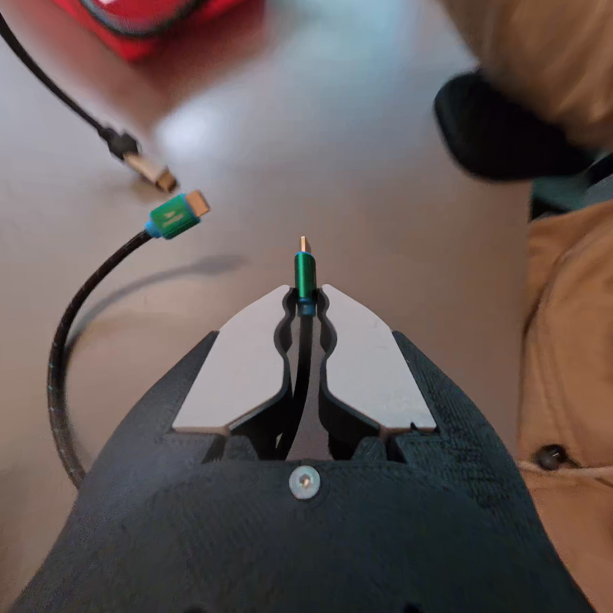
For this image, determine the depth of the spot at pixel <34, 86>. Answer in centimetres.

22.6 centimetres from the camera.

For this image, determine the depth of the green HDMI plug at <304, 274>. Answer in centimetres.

13.3 centimetres from the camera.

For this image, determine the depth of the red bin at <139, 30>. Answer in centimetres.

14.8 centimetres from the camera.

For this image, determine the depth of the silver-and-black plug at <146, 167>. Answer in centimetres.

20.4 centimetres from the camera.

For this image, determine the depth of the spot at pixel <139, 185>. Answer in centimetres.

21.7 centimetres from the camera.

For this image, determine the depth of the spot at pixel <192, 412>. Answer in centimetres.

6.7 centimetres from the camera.

